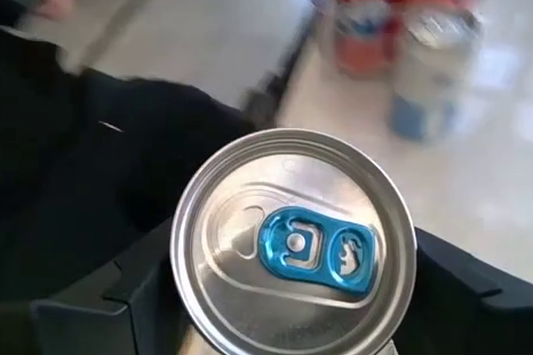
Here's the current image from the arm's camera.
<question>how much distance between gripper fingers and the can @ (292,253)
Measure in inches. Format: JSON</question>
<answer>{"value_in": 1.3}</answer>
